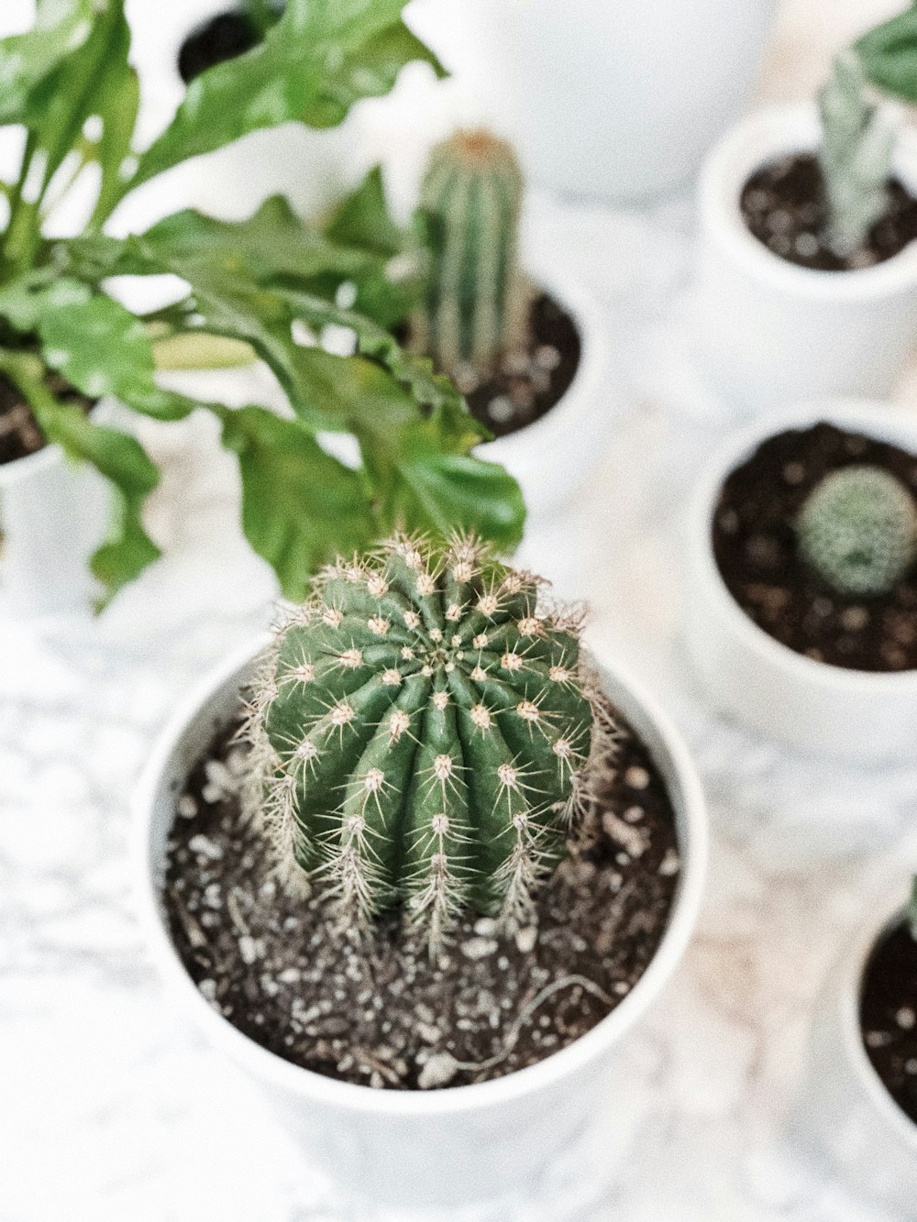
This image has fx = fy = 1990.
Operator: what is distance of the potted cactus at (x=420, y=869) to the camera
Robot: Close to 45.2 centimeters.
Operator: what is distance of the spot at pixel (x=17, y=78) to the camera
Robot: Close to 52.5 centimeters.
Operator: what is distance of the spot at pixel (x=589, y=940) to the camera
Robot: Close to 50.5 centimeters.
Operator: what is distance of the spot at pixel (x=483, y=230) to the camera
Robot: Close to 63.0 centimeters.
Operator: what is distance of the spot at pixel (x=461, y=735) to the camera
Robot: Close to 44.0 centimeters.
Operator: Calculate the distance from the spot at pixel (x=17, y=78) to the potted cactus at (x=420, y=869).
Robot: Around 23.9 centimeters, point to point.
